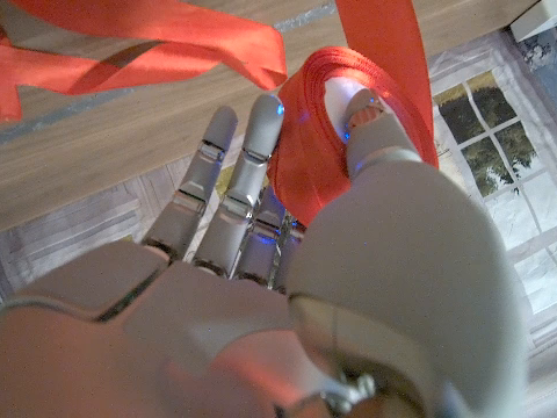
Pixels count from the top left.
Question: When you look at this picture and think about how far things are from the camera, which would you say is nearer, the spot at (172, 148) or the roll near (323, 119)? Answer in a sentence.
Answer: Of the spot at (172, 148) and the roll near (323, 119), nearest the camera position is the roll near (323, 119).

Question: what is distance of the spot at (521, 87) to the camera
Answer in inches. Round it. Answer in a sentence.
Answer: In camera coordinates, the spot at (521, 87) has a depth of 25 inches.

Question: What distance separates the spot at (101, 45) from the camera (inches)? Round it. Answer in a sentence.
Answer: Along the camera's viewing axis, the spot at (101, 45) is 9 inches out.

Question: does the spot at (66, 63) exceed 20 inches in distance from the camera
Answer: No.

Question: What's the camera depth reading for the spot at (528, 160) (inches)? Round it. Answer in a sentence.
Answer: Looking through the camera, the spot at (528, 160) is about 24 inches away.

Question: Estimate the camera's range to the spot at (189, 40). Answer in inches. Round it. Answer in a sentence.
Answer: The spot at (189, 40) appears at a camera distance of 10 inches.

